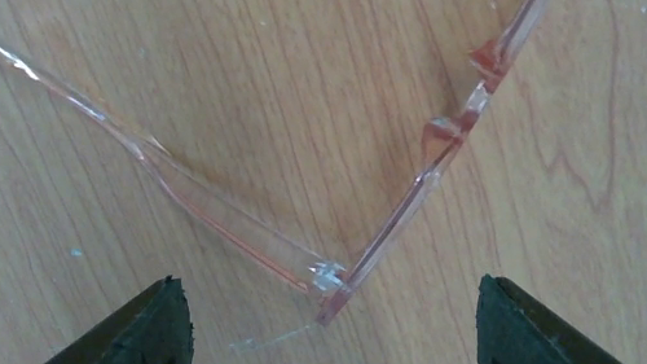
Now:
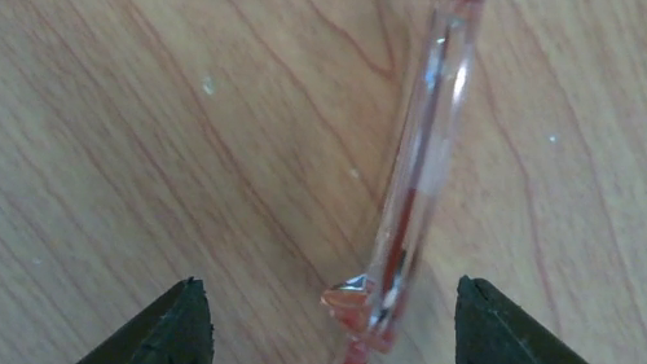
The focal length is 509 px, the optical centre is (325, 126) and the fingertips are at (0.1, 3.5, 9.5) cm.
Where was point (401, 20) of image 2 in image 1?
out of view
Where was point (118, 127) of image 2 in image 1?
out of view
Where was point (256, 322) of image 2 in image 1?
[394, 103]
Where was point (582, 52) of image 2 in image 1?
out of view
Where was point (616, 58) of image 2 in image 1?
out of view
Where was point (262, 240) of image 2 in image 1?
[416, 40]
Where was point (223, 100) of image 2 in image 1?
out of view
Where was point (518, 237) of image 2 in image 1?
[599, 82]
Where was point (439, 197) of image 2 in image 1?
[548, 34]
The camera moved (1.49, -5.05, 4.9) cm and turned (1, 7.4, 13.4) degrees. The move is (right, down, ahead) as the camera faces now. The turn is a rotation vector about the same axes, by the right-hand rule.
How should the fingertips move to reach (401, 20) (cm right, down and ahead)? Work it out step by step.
Match in image 1: out of view, so can't triangulate
Estimated depth: about 9.6 cm
Right of the camera = (x - centre x) * depth / focal length = (401 - 325) * 9.6 / 509 = 1.4 cm
Down from the camera = (y - centre y) * depth / focal length = (20 - 126) * 9.6 / 509 = -2.0 cm
From the fingertips = (right, down, depth) - fingertips = (1.4, -2.0, 9.6) - (0.1, 3.5, 9.5) = (1.3, -5.5, 0.1) cm
Between the fingers? no
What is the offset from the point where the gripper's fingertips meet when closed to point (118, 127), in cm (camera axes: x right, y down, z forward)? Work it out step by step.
Match in image 1: out of view, so can't triangulate
Estimated depth: about 9.9 cm
Right of the camera = (x - centre x) * depth / focal length = (118 - 325) * 9.9 / 509 = -4.0 cm
Down from the camera = (y - centre y) * depth / focal length = (127 - 126) * 9.9 / 509 = 0.0 cm
From the fingertips = (right, down, depth) - fingertips = (-4.0, 0.0, 9.9) - (0.1, 3.5, 9.5) = (-4.1, -3.5, 0.4) cm
Between the fingers? no
